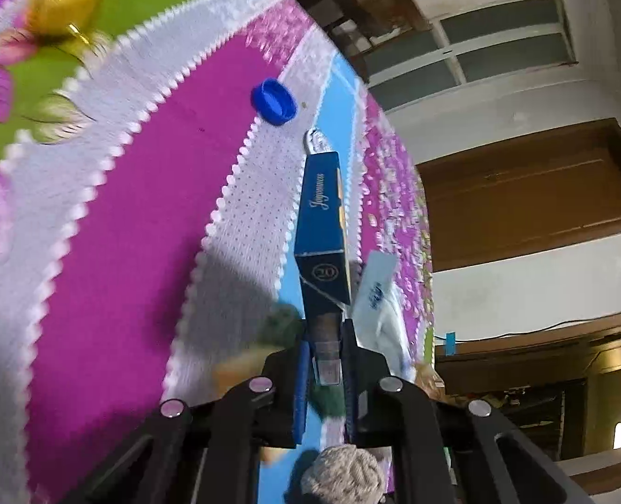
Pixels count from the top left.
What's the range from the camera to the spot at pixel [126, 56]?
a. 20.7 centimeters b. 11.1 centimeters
b
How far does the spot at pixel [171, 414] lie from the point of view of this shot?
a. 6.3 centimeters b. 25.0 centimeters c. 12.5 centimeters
a
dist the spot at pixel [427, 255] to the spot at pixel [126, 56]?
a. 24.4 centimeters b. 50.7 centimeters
b
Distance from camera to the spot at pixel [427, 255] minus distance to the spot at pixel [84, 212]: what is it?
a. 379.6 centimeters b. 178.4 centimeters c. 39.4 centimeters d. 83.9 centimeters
c
